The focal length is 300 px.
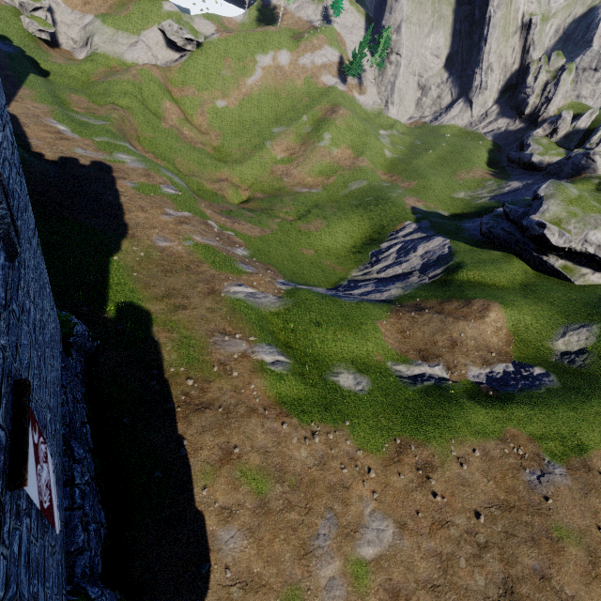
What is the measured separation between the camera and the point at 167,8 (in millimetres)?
54531

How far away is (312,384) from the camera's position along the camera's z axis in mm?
18219

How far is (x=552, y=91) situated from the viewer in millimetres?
57688

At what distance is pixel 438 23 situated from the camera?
6550cm

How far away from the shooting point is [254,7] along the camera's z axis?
67.4m

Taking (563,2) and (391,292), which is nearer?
(391,292)

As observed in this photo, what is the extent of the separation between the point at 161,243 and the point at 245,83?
4972cm

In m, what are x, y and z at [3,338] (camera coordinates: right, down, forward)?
(-4.66, 0.60, 4.71)

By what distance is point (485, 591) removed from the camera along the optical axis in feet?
38.8

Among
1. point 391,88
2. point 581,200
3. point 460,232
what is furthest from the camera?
point 391,88

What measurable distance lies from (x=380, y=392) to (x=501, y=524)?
25.8ft

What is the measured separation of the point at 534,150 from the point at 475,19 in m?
35.5

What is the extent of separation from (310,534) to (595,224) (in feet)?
113

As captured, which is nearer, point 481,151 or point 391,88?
point 481,151

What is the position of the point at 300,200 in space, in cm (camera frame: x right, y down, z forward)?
(7, -1567, 4709)

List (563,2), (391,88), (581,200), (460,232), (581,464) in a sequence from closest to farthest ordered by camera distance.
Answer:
(581,464)
(581,200)
(460,232)
(391,88)
(563,2)

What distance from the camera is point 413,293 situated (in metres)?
29.3

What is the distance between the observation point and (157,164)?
113ft

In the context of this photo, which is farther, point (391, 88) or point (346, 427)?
point (391, 88)

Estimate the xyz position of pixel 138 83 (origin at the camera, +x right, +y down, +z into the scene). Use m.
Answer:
(-25.20, -33.82, 46.75)

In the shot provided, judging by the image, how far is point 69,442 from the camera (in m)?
9.45

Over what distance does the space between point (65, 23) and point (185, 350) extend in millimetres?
68487

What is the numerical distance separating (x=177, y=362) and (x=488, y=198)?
5369cm
